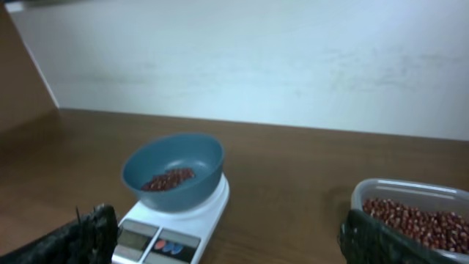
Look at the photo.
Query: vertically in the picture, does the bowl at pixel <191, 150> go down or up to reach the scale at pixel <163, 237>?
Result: Down.
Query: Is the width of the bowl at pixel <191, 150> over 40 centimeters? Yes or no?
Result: No.
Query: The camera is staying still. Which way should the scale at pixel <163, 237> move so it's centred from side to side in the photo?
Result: Right.
